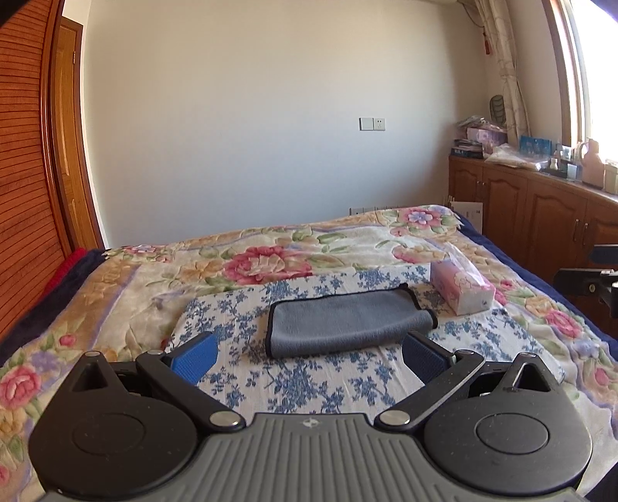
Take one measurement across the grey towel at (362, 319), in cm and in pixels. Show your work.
True span ≈ 28.8 cm
Endpoints: (267, 332), (432, 311)
Span in the image = √((432 − 267)² + (332 − 311)²) = 166 px
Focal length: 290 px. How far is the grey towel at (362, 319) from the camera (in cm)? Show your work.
Distance from the camera = focal length × true span / span in the image = 290 × 28.8 / 166 = 50.3 cm
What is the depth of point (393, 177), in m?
1.784
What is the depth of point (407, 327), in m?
0.450
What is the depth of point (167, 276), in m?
0.796
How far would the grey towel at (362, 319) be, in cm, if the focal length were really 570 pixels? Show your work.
Distance from the camera = focal length × true span / span in the image = 570 × 28.8 / 166 = 98.9 cm
